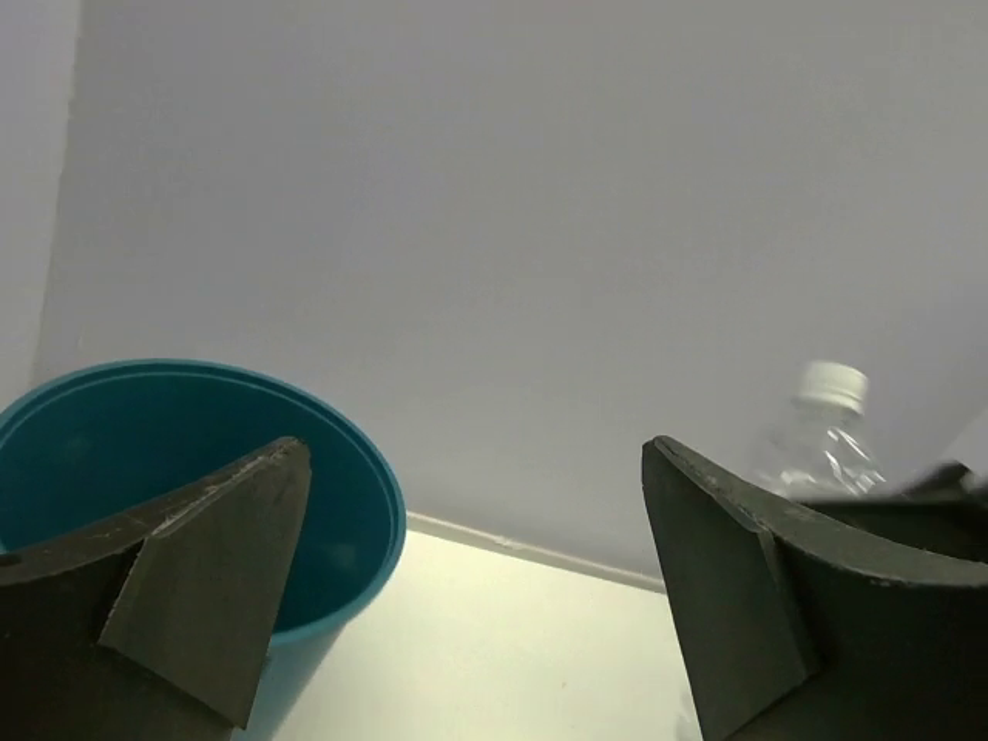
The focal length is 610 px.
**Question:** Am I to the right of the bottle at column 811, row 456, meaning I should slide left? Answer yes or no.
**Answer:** no

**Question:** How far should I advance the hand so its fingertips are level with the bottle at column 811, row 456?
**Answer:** 8.4 centimeters

